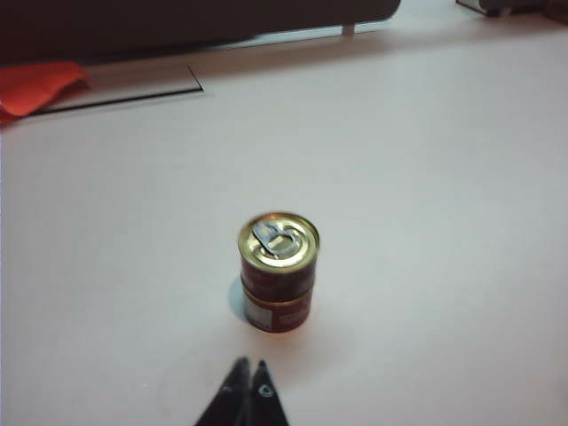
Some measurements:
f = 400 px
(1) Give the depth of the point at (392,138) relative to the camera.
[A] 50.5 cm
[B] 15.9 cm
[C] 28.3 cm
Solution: [A] 50.5 cm
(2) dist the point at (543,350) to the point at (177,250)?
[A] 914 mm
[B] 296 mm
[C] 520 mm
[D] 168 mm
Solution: [B] 296 mm
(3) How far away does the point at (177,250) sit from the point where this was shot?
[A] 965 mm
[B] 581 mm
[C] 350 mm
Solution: [C] 350 mm
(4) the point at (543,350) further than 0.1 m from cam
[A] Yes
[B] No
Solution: [A] Yes
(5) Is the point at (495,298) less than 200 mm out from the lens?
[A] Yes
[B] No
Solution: [B] No
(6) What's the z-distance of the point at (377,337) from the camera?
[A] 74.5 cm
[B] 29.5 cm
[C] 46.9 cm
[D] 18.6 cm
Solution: [B] 29.5 cm
